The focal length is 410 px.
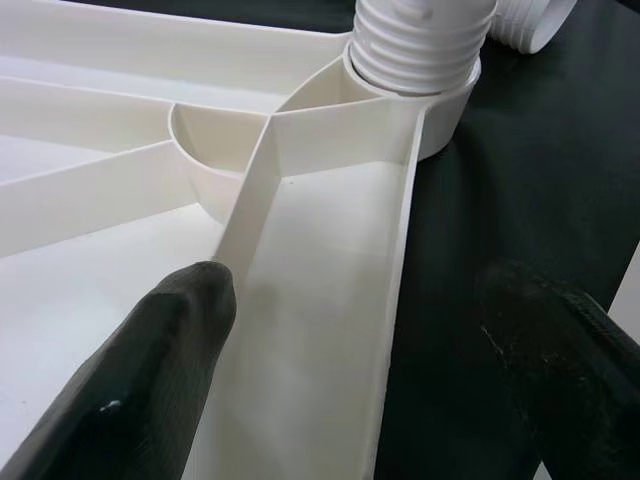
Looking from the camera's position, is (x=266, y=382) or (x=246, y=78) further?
(x=246, y=78)

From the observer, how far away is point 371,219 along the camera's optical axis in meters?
0.166

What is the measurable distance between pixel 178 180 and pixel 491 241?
13.0 centimetres

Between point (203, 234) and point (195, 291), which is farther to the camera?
point (203, 234)

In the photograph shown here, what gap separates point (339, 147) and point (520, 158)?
90mm

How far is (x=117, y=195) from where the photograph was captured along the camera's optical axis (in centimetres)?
15.6

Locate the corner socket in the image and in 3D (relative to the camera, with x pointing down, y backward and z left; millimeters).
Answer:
(440, 110), at (-53, -165, -47)

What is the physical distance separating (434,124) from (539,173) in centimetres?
6.0

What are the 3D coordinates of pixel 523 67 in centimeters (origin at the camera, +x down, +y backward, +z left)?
(-9.9, -23.3, -11.3)

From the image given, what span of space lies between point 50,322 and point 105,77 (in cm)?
14.6

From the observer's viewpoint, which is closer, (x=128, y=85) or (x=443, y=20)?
(x=443, y=20)

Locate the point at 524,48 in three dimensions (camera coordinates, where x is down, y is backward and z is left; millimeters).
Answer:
(-107, -227, -111)

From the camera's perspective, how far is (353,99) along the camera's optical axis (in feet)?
0.569

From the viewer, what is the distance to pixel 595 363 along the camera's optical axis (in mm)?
62

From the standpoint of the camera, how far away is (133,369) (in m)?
0.059

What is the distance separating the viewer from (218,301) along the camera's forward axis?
0.306 feet

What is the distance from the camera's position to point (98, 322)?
5.64 inches

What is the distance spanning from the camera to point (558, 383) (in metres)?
0.072
